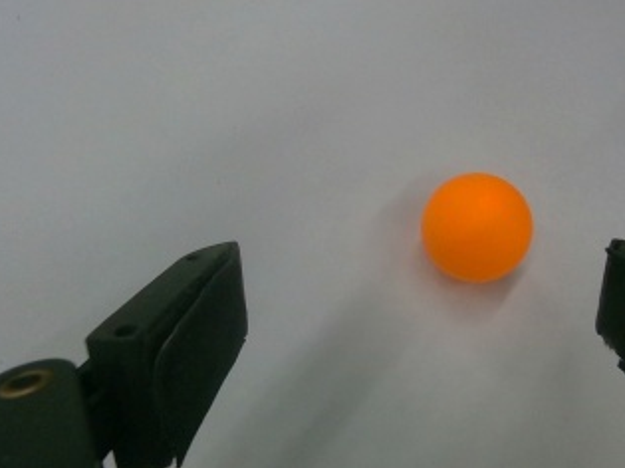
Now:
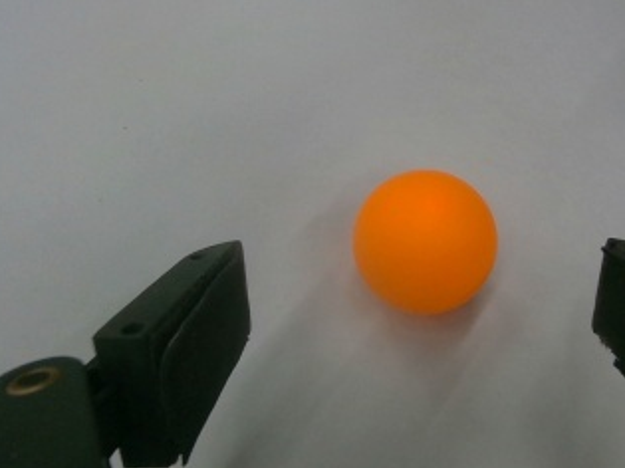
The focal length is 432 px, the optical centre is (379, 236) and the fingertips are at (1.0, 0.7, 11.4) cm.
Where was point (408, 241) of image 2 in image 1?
[466, 228]
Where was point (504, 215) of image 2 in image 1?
[534, 216]
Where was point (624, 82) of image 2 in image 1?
out of view
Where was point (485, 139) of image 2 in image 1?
[520, 153]
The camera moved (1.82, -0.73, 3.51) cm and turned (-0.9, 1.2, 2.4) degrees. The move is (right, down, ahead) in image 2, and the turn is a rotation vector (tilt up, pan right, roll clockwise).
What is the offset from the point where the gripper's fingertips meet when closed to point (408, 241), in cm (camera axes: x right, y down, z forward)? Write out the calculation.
Match in image 1: (466, 228)
Lens distortion: small
Without the rotation = (466, 228) rotated by (0.9, -1.2, -2.4) degrees = (456, 218)
Disparity in x = 456 - 408 = 48 px
Pixels from centre = 456 - 379 = 77 px
Depth = (focal length × move right - pixels from centre × move ahead) / disparity = (432 × 1.82 - 77 × 3.51) / 48 = (786.24 - 270.27) / 48 = 515.97 / 48 = 10.7 cm
Right of the camera = (x - centre x) × depth / focal length = (408 - 379) × 10.7 / 432 = 0.7 cm
Down from the camera = (y - centre y) × depth / focal length = (241 - 236) × 10.7 / 432 = 0.1 cm
Offset = (right, down, depth) - fingertips = (0.7, 0.1, 10.7) - (1.0, 0.7, 11.4) = (-0.3, -0.6, -0.7) cm
Would closing now pinch that exact spot? yes
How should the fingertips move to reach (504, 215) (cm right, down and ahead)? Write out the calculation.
Match in image 1: (534, 216)
Lens distortion: small
Without the rotation = (534, 216) rotated by (0.9, -1.2, -2.4) degrees = (523, 203)
Disparity in x = 523 - 504 = 19 px
Pixels from centre = 523 - 379 = 144 px
Depth = (focal length × move right - pixels from centre × move ahead) / disparity = (432 × 1.82 - 144 × 3.51) / 19 = (786.24 - 505.44) / 19 = 280.8 / 19 = 14.8 cm
Right of the camera = (x - centre x) × depth / focal length = (504 - 379) × 14.8 / 432 = 4.3 cm
Down from the camera = (y - centre y) × depth / focal length = (215 - 236) × 14.8 / 432 = -0.7 cm
Offset = (right, down, depth) - fingertips = (4.3, -0.7, 14.8) - (1.0, 0.7, 11.4) = (3.3, -1.4, 3.4) cm
Would closing now pinch that exact spot? no
